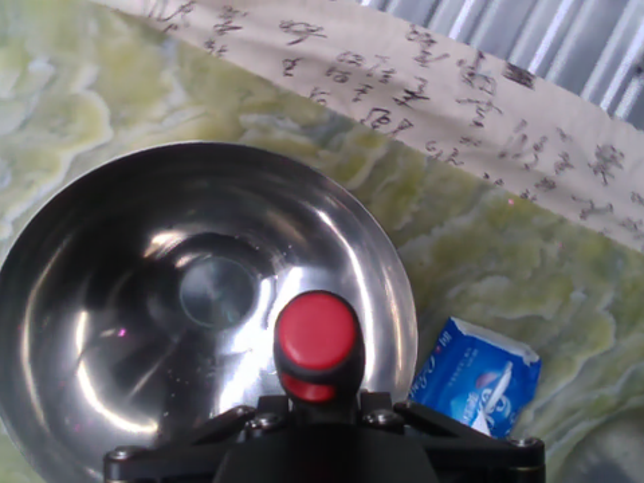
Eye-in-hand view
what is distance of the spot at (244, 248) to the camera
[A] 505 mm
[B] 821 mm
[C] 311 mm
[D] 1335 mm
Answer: A
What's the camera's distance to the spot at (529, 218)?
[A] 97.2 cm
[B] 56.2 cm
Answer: B
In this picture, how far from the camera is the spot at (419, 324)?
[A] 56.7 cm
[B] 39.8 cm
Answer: A
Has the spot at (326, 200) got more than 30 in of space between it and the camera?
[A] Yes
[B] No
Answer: B
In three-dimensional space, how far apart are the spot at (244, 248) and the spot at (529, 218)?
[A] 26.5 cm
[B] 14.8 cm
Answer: A
